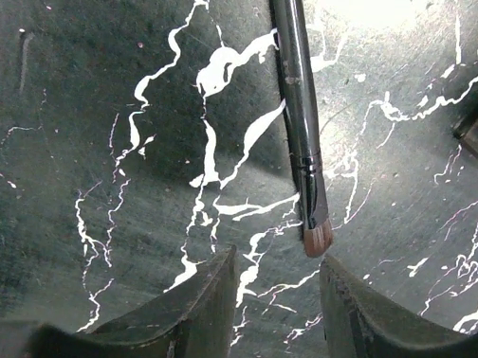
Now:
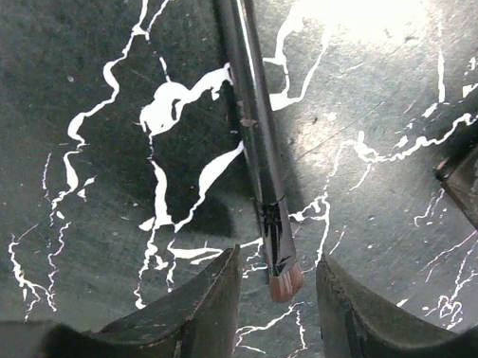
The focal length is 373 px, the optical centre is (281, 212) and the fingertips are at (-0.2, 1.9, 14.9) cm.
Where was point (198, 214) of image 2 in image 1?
[242, 171]
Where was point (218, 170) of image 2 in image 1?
[261, 128]
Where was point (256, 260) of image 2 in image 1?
[291, 217]
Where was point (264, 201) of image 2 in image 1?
[301, 157]
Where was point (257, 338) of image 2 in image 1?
[289, 296]
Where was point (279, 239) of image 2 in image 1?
[313, 196]
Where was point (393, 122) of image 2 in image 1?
[415, 83]
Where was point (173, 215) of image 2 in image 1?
[219, 172]
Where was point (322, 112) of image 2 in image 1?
[354, 73]
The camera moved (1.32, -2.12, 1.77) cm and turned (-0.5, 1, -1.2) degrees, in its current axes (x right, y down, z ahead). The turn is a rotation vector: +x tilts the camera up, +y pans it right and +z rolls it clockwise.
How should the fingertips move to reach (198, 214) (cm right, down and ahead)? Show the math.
Match in image 1: (242, 171)
Lens distortion: small
With the camera's turn undone = (242, 171) rotated by (0.5, -1, 1.2) degrees = (236, 167)
Disparity in y = 167 - 214 = -47 px
Pixels from centre = 167 - 212 = -45 px
Depth = (focal length * move down - pixels from centre * move ahead) / disparity = (373 * (-2.12) - (-45) * 1.77) / (-47) = (-790.76 - (-79.65)) / (-47) = -711.11 / (-47) = 15.1 cm
Right of the camera = (x - centre x) * depth / focal length = (198 - 281) * 15.1 / 373 = -3.4 cm
Down from the camera = (y - centre y) * depth / focal length = (214 - 212) * 15.1 / 373 = 0.1 cm
Offset = (right, down, depth) - fingertips = (-3.4, 0.1, 15.1) - (-0.2, 1.9, 14.9) = (-3.2, -1.8, 0.2) cm
Between the fingers? maybe
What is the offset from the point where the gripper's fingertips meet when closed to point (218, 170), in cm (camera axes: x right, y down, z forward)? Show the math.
Match in image 1: (261, 128)
Lens distortion: small
With the camera's turn undone = (261, 128) rotated by (0.5, -1, 1.2) degrees = (256, 124)
Disparity in y = 124 - 170 = -46 px
Pixels from centre = 124 - 212 = -88 px
Depth = (focal length * move down - pixels from centre * move ahead) / disparity = (373 * (-2.12) - (-88) * 1.77) / (-46) = (-790.76 - (-155.76)) / (-46) = -635 / (-46) = 13.8 cm
Right of the camera = (x - centre x) * depth / focal length = (218 - 281) * 13.8 / 373 = -2.3 cm
Down from the camera = (y - centre y) * depth / focal length = (170 - 212) * 13.8 / 373 = -1.6 cm
Offset = (right, down, depth) - fingertips = (-2.3, -1.6, 13.8) - (-0.2, 1.9, 14.9) = (-2.1, -3.5, -1.1) cm
Between the fingers? no
